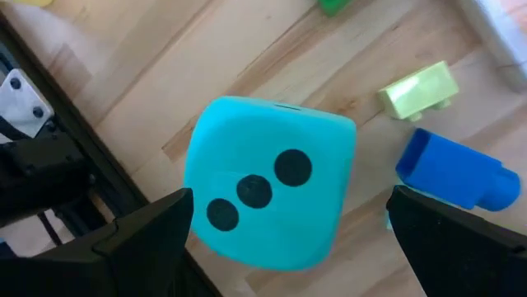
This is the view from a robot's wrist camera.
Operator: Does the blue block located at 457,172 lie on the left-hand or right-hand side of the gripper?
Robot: Compared with the jaws, the blue block located at 457,172 is off to the right.
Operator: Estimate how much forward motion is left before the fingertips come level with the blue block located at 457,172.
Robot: To be level with the blue block located at 457,172, the gripper must still advance 1.4 inches.
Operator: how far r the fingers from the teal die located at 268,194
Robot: The teal die located at 268,194 lies roughly 0.7 inches from the fingertips.
